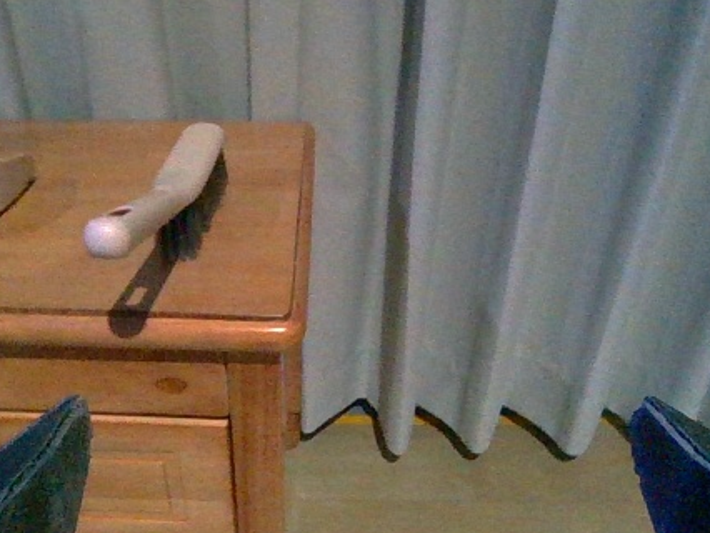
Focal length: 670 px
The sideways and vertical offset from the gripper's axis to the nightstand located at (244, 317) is 49 mm to the left and 183 mm down.
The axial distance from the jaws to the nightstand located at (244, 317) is 300 mm.
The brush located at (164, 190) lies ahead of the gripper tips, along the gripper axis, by 332 mm.
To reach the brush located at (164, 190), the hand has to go left.
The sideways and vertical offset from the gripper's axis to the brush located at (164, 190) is 101 mm to the left and 104 mm down.
